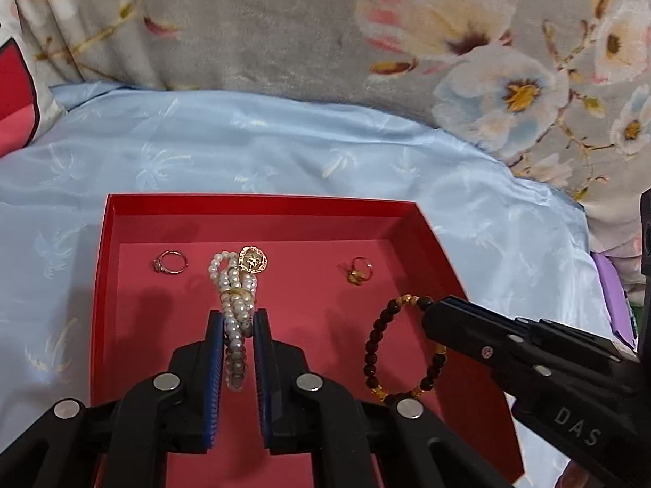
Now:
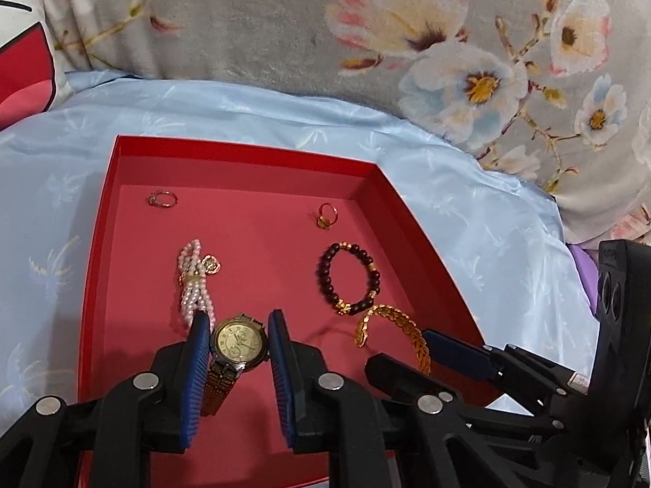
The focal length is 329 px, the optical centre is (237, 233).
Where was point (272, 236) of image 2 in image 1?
[299, 303]
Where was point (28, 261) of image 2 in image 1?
[24, 354]
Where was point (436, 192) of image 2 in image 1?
[472, 218]
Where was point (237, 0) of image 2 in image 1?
out of view
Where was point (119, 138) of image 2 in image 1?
[110, 197]
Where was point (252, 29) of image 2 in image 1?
[267, 29]
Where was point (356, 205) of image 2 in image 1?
[390, 245]
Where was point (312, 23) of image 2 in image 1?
[338, 21]
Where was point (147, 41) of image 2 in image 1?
[143, 46]
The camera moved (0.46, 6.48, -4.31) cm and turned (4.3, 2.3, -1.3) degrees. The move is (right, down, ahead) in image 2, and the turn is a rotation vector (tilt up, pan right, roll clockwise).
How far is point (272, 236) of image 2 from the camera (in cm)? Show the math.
Same point in image 1: (299, 303)
Lens distortion: small
Without the rotation = (299, 303) rotated by (-4.3, -2.3, 1.3) degrees = (285, 330)
Parallax in y = 330 - 236 = 94 px
Pixels from centre = 330 - 233 = 97 px
Depth = (focal length · move down - pixels from centre · move ahead) / parallax = (329 · 6.48 - 97 · (-4.31)) / 94 = (2131.92 - (-418.07)) / 94 = 2549.99 / 94 = 27.1 cm
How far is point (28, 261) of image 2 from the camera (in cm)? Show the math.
Same point in image 1: (24, 354)
Lens distortion: too large to triangulate
Estimated depth ≈ 19.4 cm
